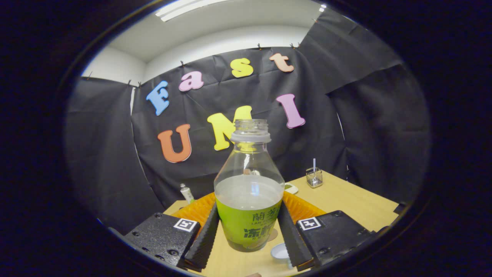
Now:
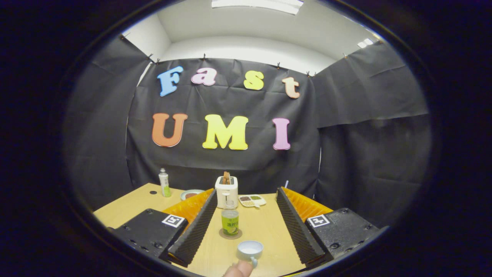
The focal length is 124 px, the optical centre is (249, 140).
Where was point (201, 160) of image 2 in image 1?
[219, 163]
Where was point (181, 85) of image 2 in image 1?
[172, 97]
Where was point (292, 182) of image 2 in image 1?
[320, 158]
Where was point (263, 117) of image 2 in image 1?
[265, 99]
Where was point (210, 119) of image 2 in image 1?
[213, 120]
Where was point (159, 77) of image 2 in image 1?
[148, 98]
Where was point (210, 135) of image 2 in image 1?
[219, 135]
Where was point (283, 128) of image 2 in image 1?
[291, 104]
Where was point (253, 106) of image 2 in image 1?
[251, 92]
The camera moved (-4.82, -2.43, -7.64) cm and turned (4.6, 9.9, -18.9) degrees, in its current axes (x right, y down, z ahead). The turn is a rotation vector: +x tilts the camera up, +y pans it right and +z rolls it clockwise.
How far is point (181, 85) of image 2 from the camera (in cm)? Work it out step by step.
Same point in image 1: (172, 97)
Lens distortion: too large to triangulate
Estimated depth ≈ 85.1 cm
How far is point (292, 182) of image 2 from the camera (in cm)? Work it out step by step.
Same point in image 1: (320, 158)
Lens distortion: too large to triangulate
Estimated depth ≈ 100.4 cm
